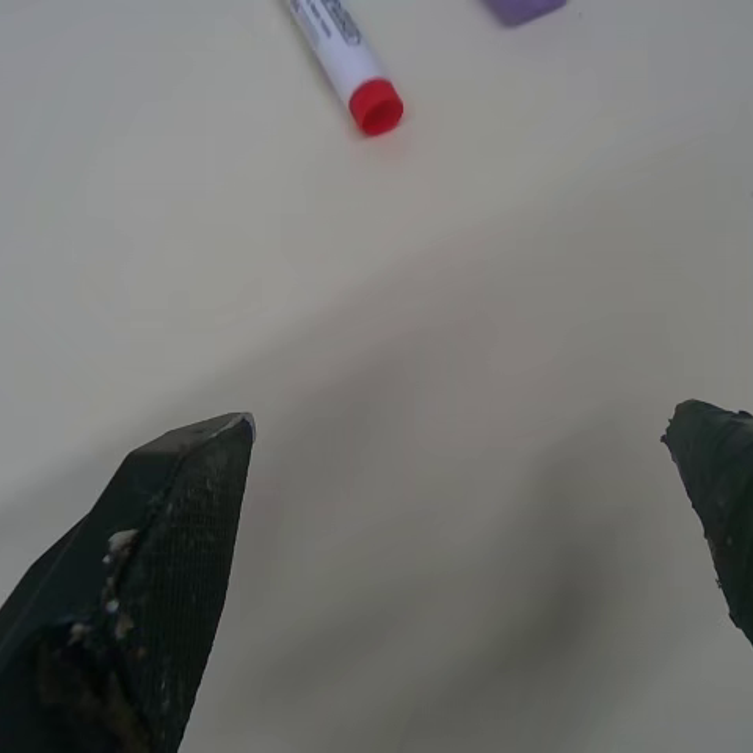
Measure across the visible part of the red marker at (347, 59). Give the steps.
True span ≈ 1.4 cm
Edges: (325, 73), (368, 47)
Apparent span = sqrt((368 - 325)^2 + (73 - 47)^2) = 50 px
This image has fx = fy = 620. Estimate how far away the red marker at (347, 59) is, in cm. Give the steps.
Distance = focal length * true span / apparent span = 620 * 1.4 / 50 = 17.4 cm
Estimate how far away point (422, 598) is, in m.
0.118
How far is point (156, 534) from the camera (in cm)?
6.5
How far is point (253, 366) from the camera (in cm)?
14.5
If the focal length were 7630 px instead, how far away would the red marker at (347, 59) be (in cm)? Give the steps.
Distance = focal length * true span / apparent span = 7630 * 1.4 / 50 = 213.6 cm
